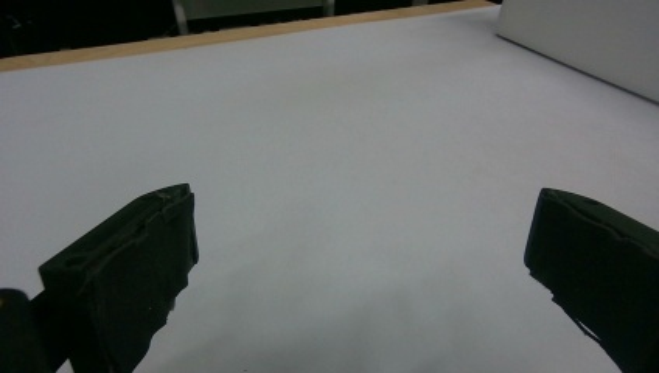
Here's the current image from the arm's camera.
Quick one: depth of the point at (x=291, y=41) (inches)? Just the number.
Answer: 16.0
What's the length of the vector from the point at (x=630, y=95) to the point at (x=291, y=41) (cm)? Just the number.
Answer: 37.1
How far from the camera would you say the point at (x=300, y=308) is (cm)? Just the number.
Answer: 16.1
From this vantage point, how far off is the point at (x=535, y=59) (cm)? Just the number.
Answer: 40.5
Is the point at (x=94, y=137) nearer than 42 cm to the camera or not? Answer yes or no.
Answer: yes
